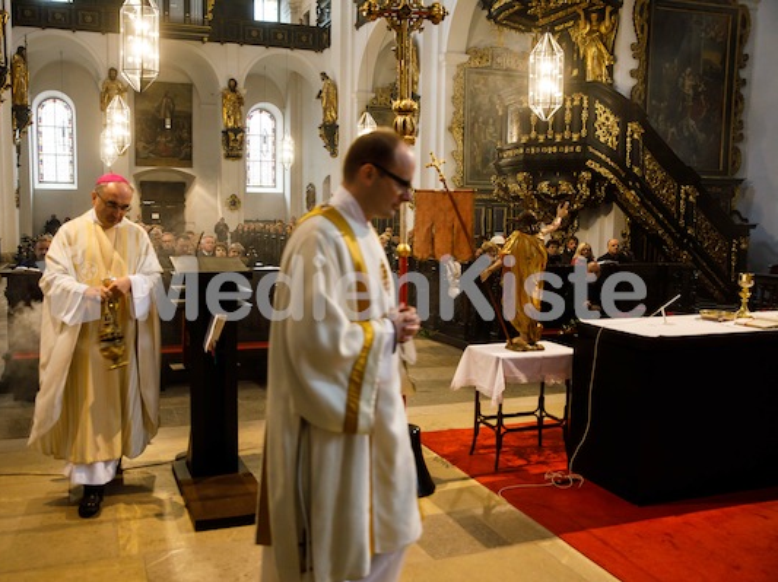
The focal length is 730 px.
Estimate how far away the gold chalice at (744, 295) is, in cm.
505.1
